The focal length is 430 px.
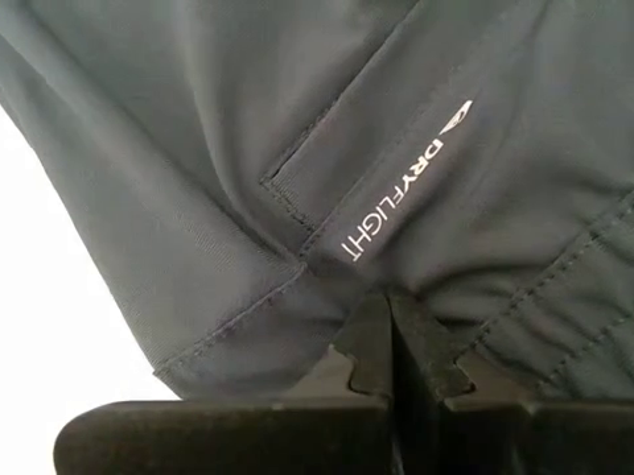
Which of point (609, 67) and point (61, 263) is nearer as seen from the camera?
point (609, 67)

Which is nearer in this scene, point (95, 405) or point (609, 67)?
point (609, 67)

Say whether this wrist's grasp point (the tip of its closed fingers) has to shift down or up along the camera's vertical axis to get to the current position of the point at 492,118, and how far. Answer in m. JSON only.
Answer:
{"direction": "up", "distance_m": 0.047}

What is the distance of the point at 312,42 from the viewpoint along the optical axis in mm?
107

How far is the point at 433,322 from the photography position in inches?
3.30

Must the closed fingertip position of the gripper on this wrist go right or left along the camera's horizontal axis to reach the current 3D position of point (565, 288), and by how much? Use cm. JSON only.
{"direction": "right", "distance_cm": 3.9}

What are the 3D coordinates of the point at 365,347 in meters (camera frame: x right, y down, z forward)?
(0.008, 0.019, 0.073)

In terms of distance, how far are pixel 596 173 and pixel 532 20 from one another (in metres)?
0.04

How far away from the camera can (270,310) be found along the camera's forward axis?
0.11m

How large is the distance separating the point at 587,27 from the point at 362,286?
3.11 inches

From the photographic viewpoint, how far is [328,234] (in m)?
0.11

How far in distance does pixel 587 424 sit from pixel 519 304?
0.07 meters

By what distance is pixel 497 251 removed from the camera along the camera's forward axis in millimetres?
99

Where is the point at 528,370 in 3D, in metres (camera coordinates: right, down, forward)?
(0.050, 0.031, 0.098)

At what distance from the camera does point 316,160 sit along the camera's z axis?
109 mm

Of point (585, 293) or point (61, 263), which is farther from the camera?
point (61, 263)

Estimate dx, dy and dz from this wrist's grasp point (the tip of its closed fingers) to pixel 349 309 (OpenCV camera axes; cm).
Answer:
(-0.9, 0.0, 0.2)

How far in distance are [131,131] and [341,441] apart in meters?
0.11

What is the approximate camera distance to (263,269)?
11.3 cm

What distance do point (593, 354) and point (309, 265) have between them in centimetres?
7.0

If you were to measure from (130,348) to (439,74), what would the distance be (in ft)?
0.38

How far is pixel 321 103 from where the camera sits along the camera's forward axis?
0.355 feet

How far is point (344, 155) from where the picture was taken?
4.25 inches

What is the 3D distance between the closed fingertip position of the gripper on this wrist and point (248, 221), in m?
0.04

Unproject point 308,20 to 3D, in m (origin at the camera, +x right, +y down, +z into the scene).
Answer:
(-0.002, -0.054, 0.108)
